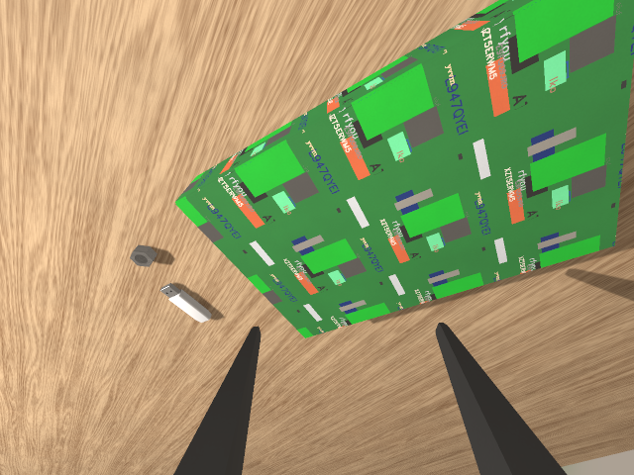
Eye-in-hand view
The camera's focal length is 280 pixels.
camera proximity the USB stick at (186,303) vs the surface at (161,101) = surface at (161,101)
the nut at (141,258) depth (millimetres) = 239
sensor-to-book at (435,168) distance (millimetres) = 150
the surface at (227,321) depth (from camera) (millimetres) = 295
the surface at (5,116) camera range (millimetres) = 175
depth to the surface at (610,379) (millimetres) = 346
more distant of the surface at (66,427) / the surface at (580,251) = surface at (66,427)
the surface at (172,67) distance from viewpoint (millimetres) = 156
